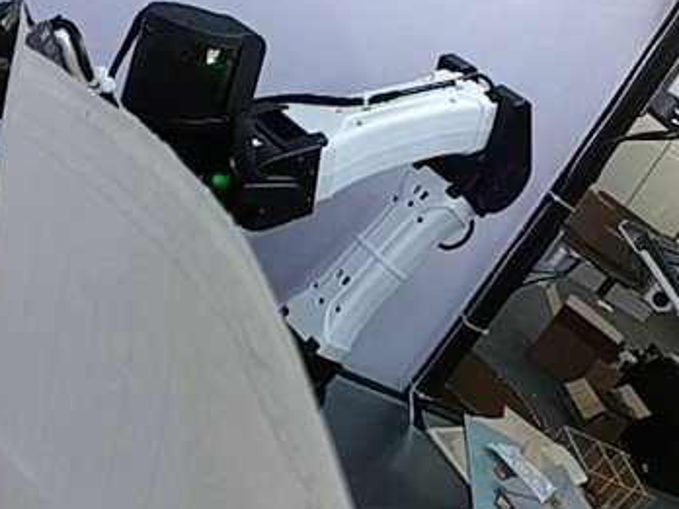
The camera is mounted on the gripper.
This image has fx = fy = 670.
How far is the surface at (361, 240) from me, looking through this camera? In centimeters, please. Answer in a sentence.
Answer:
The z-distance from the camera to the surface at (361, 240) is 61.4 cm.
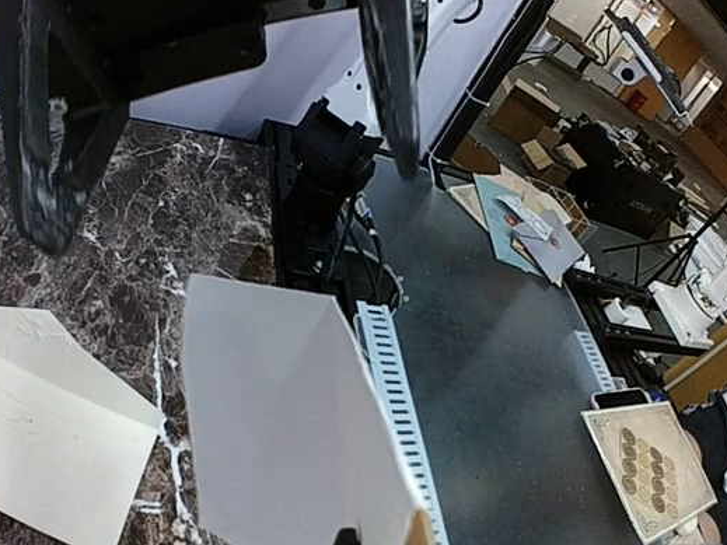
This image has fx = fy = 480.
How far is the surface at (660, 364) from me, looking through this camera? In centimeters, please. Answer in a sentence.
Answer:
The z-distance from the camera to the surface at (660, 364) is 235.7 cm.
